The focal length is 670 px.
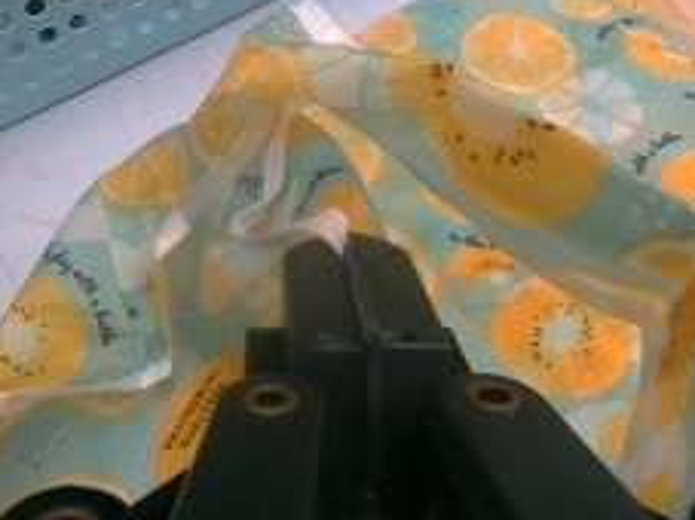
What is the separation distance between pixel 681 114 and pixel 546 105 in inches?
2.10

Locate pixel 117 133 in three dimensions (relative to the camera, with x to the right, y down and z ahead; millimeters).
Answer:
(-106, -59, 298)

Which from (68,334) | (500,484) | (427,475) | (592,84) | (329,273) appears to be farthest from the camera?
(592,84)

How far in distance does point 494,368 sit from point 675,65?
172mm

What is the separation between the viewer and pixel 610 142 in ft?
0.942

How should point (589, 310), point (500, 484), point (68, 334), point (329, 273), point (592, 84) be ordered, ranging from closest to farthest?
point (500, 484) → point (329, 273) → point (68, 334) → point (589, 310) → point (592, 84)

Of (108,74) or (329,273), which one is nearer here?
(329,273)

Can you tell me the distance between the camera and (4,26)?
26.2 centimetres

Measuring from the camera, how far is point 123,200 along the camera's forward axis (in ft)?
0.734

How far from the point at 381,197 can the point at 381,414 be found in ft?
0.642

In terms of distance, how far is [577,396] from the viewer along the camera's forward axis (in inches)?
9.01

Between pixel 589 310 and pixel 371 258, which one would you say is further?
pixel 589 310

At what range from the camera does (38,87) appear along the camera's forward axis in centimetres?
29.1

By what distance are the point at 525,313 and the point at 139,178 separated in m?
0.144

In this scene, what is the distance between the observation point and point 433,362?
82 mm

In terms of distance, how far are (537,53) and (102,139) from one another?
0.203 metres

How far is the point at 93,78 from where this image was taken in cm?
30.7

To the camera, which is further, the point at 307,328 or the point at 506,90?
the point at 506,90

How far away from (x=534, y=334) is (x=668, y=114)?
0.401ft

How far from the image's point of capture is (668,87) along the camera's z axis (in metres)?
0.299

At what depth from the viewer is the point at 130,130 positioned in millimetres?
299

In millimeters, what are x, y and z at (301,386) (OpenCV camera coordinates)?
(-5, 14, 74)

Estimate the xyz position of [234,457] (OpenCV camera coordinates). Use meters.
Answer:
(-0.011, 0.019, 0.062)
